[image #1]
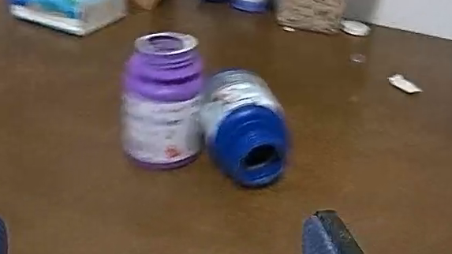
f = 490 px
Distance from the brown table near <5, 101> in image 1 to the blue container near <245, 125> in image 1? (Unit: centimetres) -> Just about 25.7 centimetres.
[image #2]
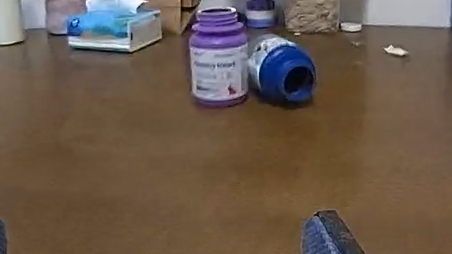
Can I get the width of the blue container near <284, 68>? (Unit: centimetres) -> It's about 7.2 centimetres across.
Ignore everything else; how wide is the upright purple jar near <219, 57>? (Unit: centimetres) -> Something like 6.1 centimetres.
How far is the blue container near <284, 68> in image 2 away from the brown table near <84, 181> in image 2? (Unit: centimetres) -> Roughly 22.9 centimetres in a straight line.
